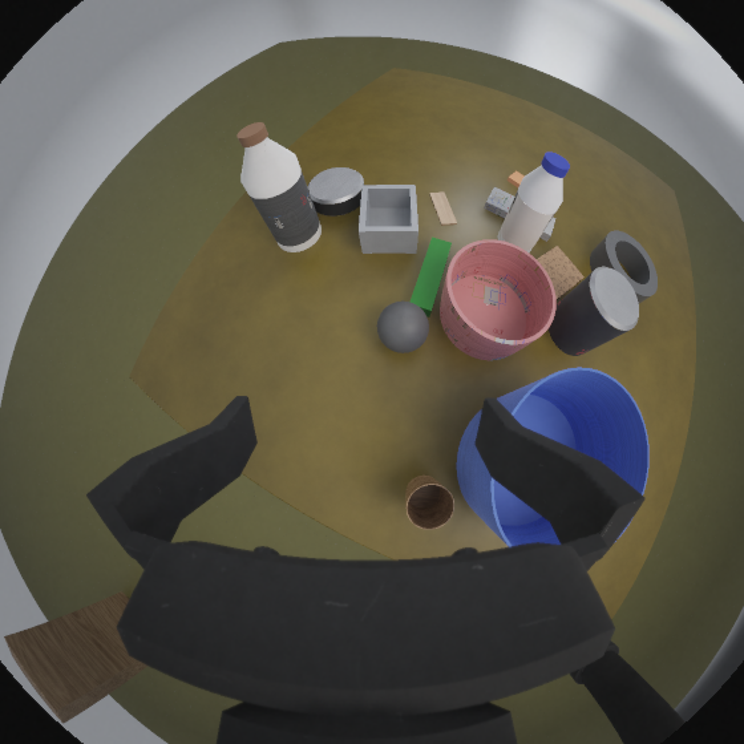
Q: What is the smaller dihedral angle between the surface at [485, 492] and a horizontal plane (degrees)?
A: 90
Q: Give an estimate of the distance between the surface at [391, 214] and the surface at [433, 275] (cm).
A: 12
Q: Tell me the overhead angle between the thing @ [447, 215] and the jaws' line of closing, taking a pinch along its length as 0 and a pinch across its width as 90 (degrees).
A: 81
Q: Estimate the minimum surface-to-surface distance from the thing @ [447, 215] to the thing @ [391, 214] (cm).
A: 3
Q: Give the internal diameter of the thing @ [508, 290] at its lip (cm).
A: 11
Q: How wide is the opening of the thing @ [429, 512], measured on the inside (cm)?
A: 4
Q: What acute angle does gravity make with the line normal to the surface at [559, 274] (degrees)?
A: 0
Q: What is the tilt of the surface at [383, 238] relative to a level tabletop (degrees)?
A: 89
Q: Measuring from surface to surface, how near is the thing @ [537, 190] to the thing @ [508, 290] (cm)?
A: 5
